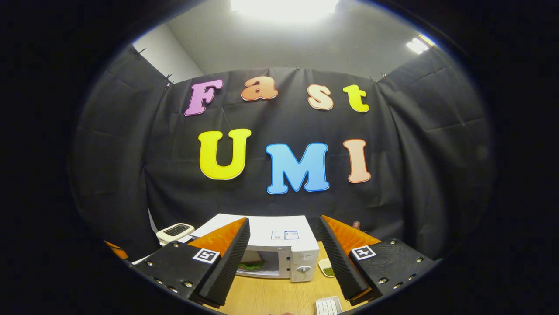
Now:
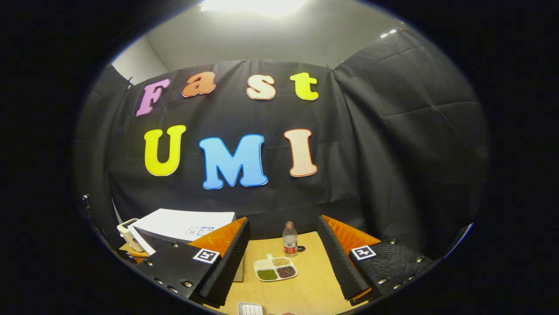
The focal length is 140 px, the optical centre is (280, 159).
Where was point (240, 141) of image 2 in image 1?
[306, 148]
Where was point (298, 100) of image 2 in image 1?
[352, 112]
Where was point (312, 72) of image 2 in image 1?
[361, 85]
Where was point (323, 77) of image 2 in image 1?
[369, 89]
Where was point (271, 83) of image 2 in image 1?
[328, 93]
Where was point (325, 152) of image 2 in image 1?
[376, 161]
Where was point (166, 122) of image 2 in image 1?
[226, 124]
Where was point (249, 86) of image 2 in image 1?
[309, 96]
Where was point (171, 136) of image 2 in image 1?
[234, 139]
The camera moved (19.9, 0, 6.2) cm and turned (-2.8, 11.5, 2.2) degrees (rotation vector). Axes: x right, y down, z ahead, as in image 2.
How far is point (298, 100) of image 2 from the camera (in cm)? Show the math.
In image 1: (352, 112)
Lens distortion: too large to triangulate
Estimated depth ≈ 81.9 cm
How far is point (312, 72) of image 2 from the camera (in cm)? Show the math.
In image 1: (361, 85)
Lens distortion: too large to triangulate
Estimated depth ≈ 85.5 cm
